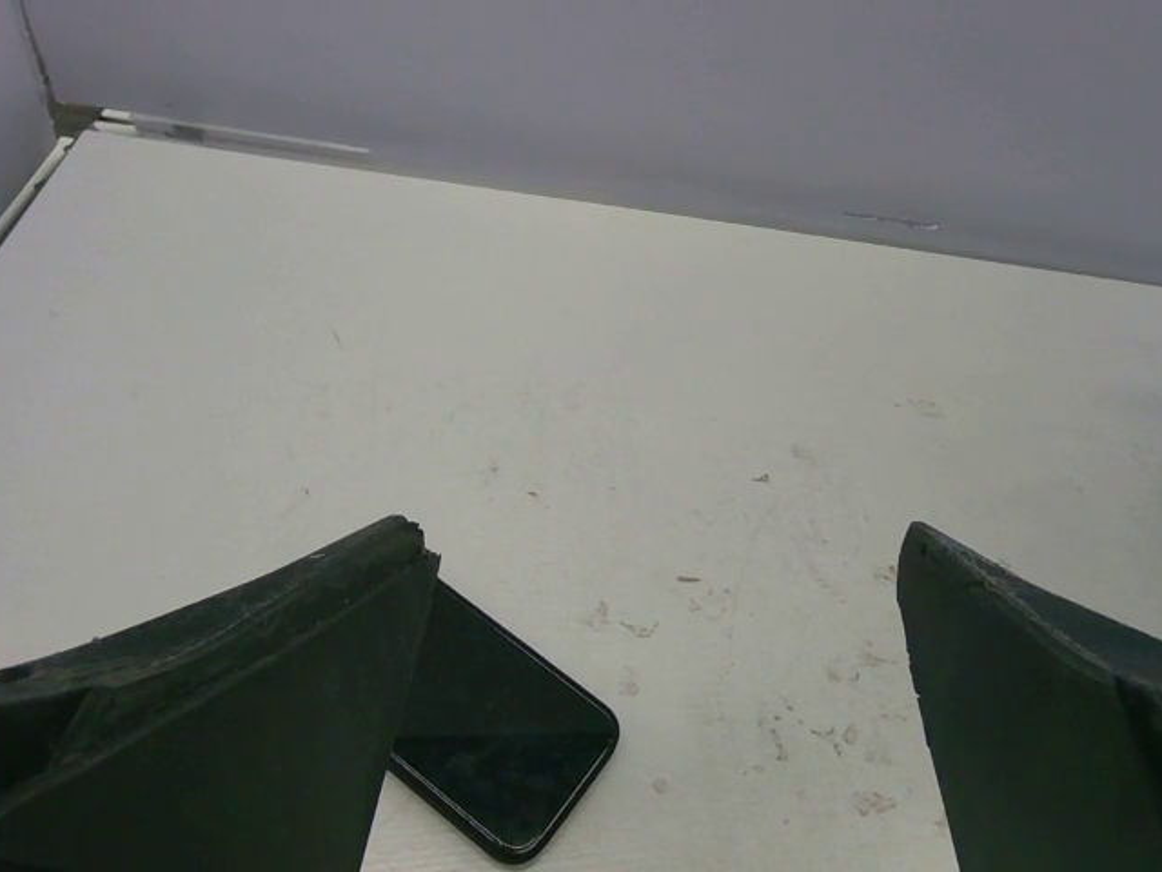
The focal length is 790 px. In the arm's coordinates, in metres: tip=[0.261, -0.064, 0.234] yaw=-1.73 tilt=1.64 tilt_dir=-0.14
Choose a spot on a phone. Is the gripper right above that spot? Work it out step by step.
Phone: pixel (509, 734)
Where the gripper would land: (529, 870)
Gap right in the image ≈ -0.017 m
Gap up in the image ≈ 0.049 m
Image right, in the arm's axes = (cos(yaw), sin(yaw)) = (cos(-1.73), sin(-1.73)) = (-0.159, -0.987)
Image up, in the arm's axes = (-sin(yaw), cos(yaw)) = (0.987, -0.159)
Move = gap right · image right + gap up · image up = -0.017 · (-0.159, -0.987) + 0.049 · (0.987, -0.159) = (0.051, 0.009) m
Target = tip + move = (0.261, -0.064) + (0.051, 0.009) = (0.312, -0.055) m
Length of the move = √(0.051² + 0.009²) = 0.052 m
Lined up (within 0.02 m)? 0.052 ≥ 0.02, so no
